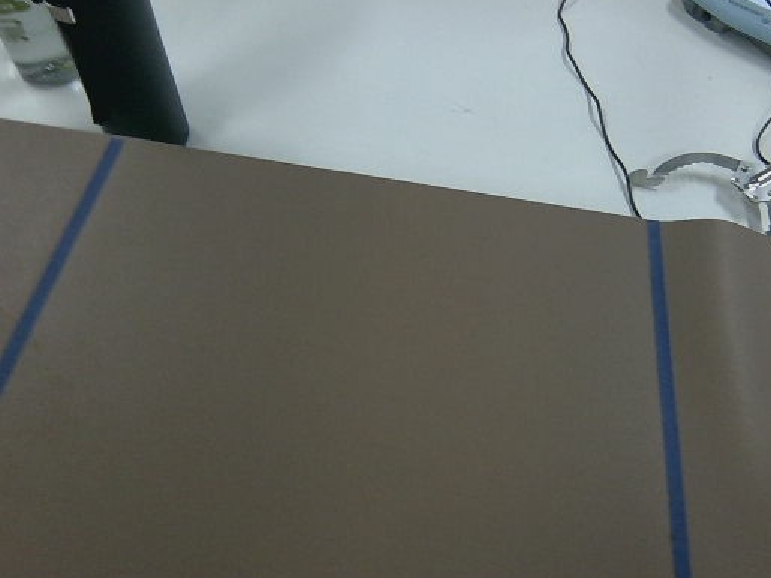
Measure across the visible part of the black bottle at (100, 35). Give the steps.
Physical size ~ 6.7 cm
Opposite edges: (68, 46), (155, 19)
Size in the image = sqrt((155 - 68)**2 + (46 - 19)**2) = 91 px
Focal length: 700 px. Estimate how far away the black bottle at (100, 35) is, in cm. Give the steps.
Depth = focal length * physical size / size in the image = 700 * 6.7 / 91 = 51.5 cm
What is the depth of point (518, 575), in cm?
38.1
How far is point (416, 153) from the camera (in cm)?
68.2
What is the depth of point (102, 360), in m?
0.416
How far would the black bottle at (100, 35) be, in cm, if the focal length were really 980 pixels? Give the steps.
Depth = focal length * physical size / size in the image = 980 * 6.7 / 91 = 72.2 cm
